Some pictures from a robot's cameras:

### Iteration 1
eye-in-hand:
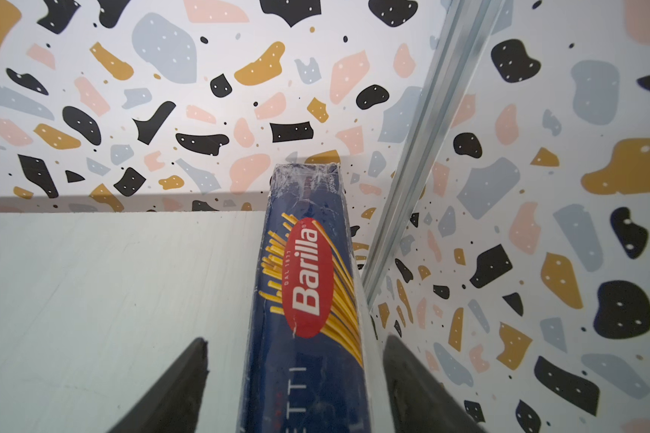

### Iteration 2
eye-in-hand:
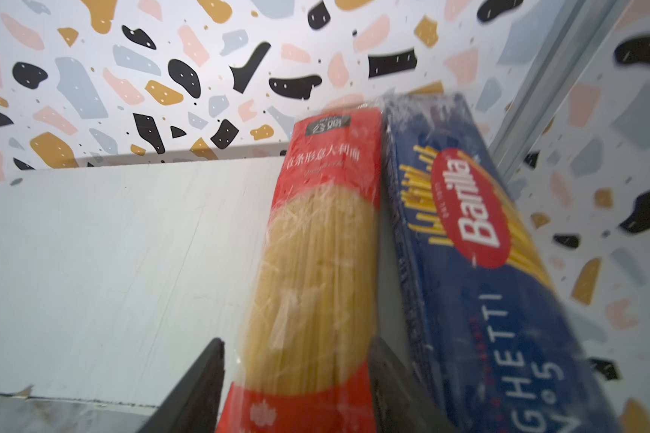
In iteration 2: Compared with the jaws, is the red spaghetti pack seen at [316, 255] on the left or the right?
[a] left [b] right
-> [b]
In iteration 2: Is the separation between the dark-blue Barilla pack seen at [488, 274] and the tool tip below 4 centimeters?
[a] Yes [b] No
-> [b]
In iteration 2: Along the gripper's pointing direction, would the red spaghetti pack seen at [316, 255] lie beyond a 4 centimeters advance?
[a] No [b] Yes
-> [b]
